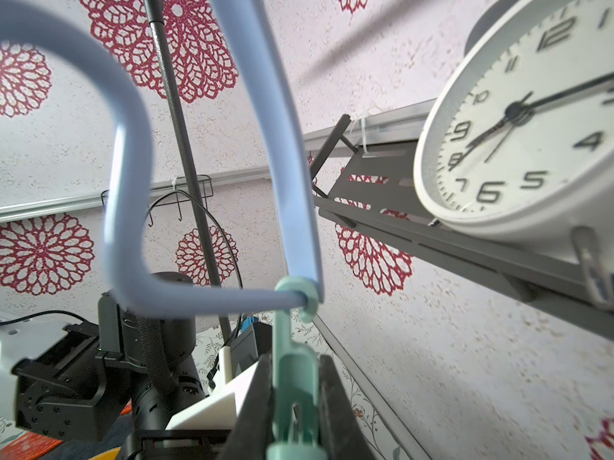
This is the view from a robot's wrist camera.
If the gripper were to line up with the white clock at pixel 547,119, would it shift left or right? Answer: right
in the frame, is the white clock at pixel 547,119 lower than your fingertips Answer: no
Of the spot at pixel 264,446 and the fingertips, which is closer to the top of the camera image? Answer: the fingertips
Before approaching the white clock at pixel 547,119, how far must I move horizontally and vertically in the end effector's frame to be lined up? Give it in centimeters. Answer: 9.4 centimeters to the right; 7.8 centimeters up
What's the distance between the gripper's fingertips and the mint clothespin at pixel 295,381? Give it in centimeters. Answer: 2.0 centimeters
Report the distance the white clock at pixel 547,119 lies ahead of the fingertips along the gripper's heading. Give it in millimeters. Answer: 42 millimeters
